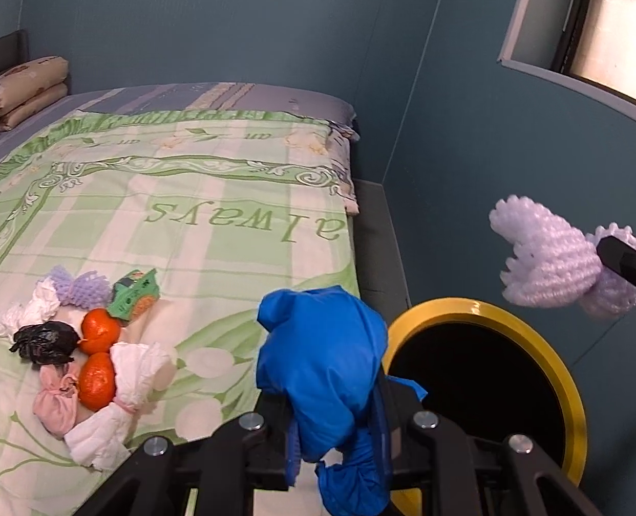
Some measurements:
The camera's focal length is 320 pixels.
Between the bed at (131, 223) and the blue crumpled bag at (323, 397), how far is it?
503 millimeters
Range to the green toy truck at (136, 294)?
311 millimeters
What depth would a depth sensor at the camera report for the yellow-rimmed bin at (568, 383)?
264 millimeters
